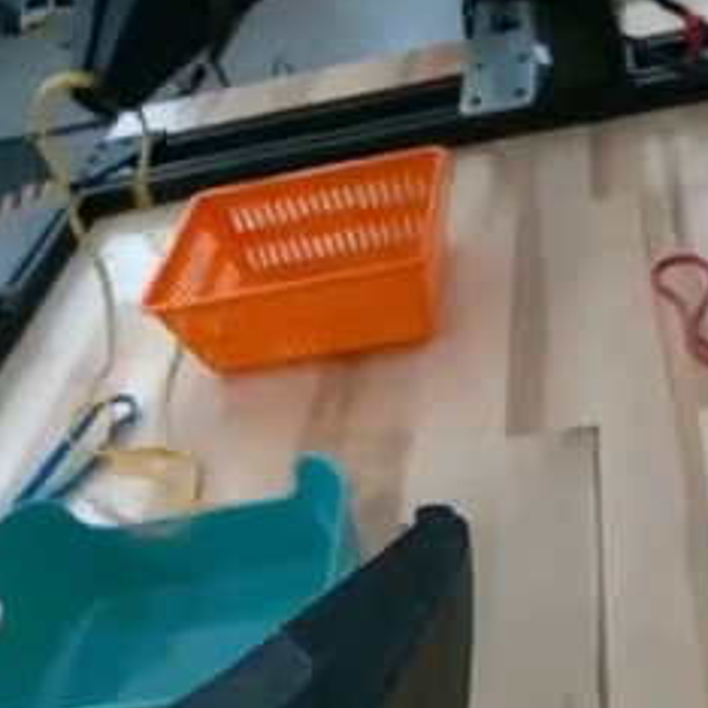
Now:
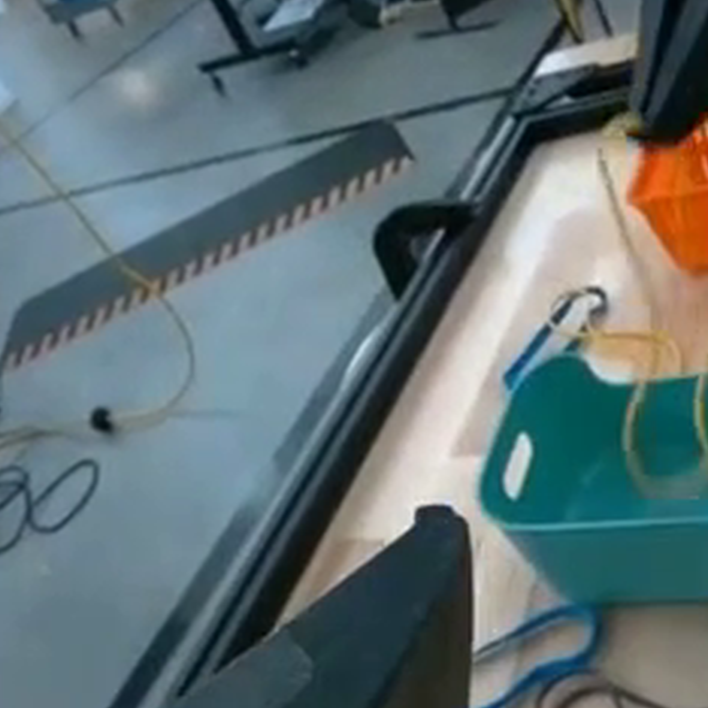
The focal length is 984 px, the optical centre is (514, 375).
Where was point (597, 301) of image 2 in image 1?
[124, 411]
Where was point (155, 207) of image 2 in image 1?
out of view
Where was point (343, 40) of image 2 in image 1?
out of view
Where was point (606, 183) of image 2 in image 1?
[158, 267]
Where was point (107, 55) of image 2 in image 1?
out of view
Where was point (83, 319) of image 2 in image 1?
out of view
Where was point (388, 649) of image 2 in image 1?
on the gripper
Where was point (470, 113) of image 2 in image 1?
hidden
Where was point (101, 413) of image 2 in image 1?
out of view
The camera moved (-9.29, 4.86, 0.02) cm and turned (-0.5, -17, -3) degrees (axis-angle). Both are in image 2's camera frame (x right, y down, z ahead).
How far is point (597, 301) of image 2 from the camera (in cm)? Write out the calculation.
Same point in image 1: (124, 411)
Lens distortion: small
Corrected for the turn = (124, 411) rotated by (0.5, 17, 3) degrees = (433, 388)
Disparity in x = 433 - 597 = -164 px
Pixels from centre = 433 - 514 = -81 px
Depth = (focal length * move right - pixels from centre * move ahead) / disparity = (984 * (-9.29) - (-81) * 0.02) / (-164) = (-9141.36 - (-1.62)) / (-164) = -9139.74 / (-164) = 55.7 cm
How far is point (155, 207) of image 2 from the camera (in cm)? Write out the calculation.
Same point in image 1: out of view, so can't triangulate
Estimated depth ~ 369.5 cm
